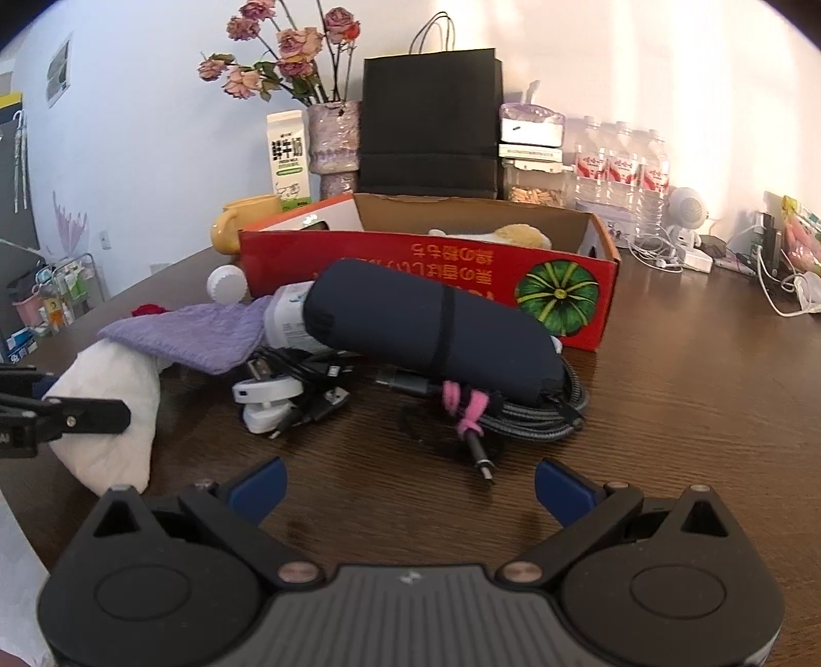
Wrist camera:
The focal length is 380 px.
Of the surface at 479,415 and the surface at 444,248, the surface at 479,415 is lower.
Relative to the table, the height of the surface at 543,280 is 51 millimeters.
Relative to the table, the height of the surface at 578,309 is 34 millimeters.
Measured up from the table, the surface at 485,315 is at 52 millimeters.
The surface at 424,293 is 62 millimeters above the table.
